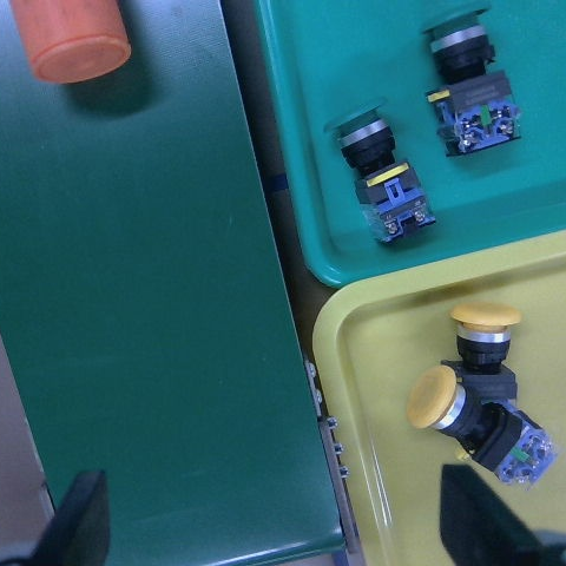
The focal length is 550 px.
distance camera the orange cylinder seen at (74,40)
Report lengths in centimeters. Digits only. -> 23.2
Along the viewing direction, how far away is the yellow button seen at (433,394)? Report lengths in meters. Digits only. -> 0.299
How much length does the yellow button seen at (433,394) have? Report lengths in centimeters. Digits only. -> 3.8
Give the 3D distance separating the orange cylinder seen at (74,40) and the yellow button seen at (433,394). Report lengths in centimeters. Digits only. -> 25.0
